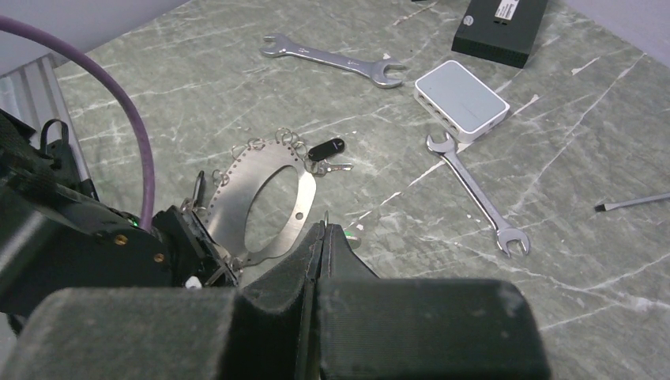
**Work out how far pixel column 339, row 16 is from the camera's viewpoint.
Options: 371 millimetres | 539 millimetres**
539 millimetres

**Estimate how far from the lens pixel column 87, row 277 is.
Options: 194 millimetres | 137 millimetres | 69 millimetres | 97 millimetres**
137 millimetres

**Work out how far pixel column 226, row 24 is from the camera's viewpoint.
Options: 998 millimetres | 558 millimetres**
558 millimetres

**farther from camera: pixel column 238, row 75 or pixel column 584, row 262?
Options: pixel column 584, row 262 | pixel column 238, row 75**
pixel column 238, row 75

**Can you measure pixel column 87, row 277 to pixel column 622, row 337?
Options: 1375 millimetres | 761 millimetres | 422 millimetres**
422 millimetres

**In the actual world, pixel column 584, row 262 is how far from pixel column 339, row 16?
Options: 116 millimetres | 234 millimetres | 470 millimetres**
470 millimetres

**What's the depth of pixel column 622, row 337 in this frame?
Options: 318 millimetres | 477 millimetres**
318 millimetres

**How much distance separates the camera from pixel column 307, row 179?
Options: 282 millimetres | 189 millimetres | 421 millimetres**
421 millimetres

